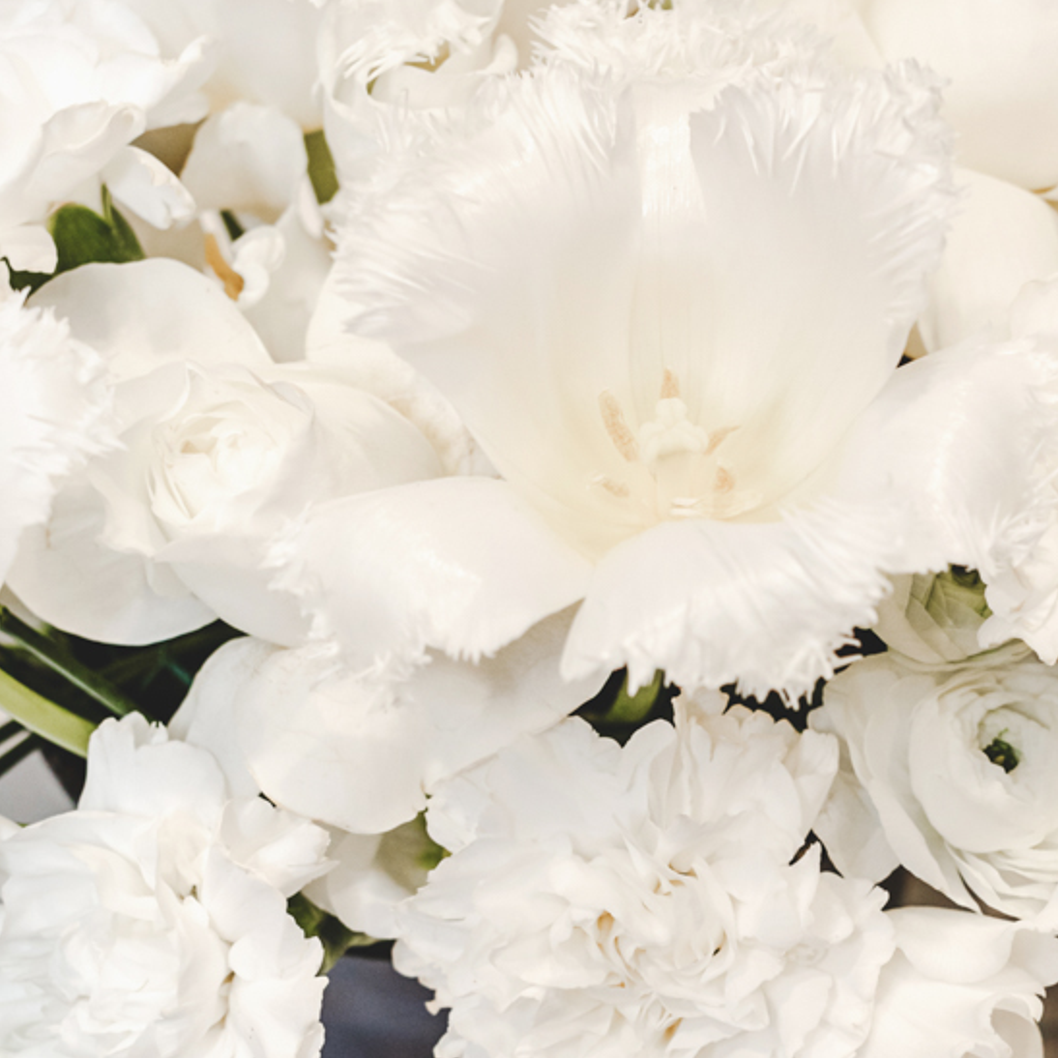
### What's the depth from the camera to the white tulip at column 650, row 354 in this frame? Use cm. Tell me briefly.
Its depth is about 41.3 cm.

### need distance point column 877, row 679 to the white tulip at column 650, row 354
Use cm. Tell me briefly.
Best guess: 5.1 cm.

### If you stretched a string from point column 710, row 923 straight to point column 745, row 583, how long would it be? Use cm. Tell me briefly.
It's about 5.3 cm.

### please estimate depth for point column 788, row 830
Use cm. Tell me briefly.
40.9 cm or so.

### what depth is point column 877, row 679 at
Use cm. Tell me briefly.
41.9 cm or so.

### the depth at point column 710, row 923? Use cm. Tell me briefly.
About 40.7 cm from the camera.

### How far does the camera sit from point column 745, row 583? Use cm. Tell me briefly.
Its depth is about 37.3 cm.

